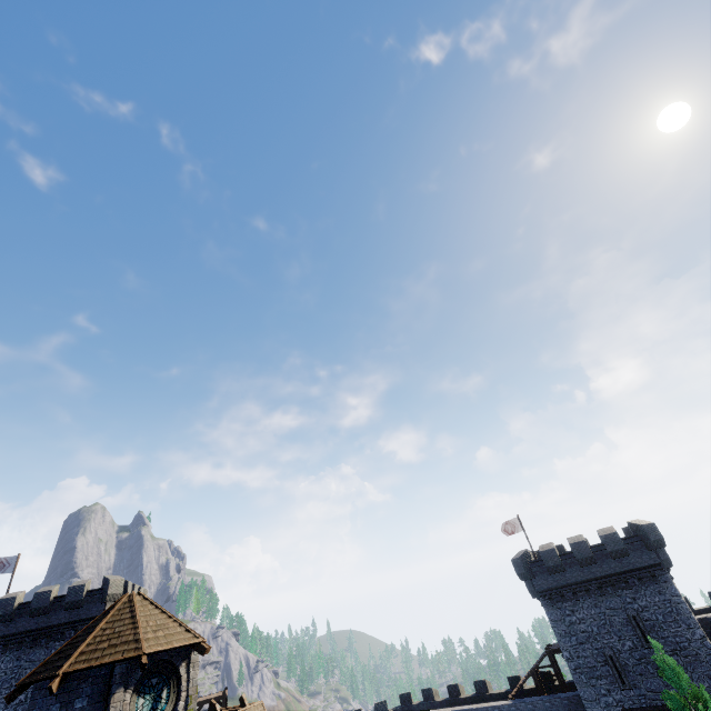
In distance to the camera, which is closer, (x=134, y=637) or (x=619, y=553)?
(x=134, y=637)

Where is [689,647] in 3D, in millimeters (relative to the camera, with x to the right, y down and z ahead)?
(24063, 21021, 25625)

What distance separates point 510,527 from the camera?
3966 cm

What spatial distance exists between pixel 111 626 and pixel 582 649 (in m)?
33.8

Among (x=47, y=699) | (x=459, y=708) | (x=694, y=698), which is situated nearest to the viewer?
(x=47, y=699)

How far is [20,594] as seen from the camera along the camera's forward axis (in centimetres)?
3141

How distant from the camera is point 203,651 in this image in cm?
1414

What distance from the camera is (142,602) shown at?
15.2 metres

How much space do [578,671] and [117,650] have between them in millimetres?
33469

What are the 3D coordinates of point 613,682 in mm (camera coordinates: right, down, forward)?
(19470, 24661, 26797)

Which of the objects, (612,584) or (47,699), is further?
(612,584)

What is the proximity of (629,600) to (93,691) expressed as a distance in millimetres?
35486

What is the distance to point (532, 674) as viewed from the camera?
106 feet

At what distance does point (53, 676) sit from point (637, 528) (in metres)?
37.6

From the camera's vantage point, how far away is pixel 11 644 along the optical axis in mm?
29812

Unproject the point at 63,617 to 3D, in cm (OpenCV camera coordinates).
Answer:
(-2557, 2294, 3117)

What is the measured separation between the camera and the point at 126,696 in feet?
39.8

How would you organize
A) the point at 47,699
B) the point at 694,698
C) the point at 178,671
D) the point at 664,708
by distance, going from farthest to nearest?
the point at 664,708 > the point at 694,698 > the point at 178,671 > the point at 47,699

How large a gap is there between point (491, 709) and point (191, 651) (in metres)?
32.5

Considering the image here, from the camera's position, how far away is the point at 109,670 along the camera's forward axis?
40.1 feet

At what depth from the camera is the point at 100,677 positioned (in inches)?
476

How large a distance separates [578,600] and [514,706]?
11.5 m
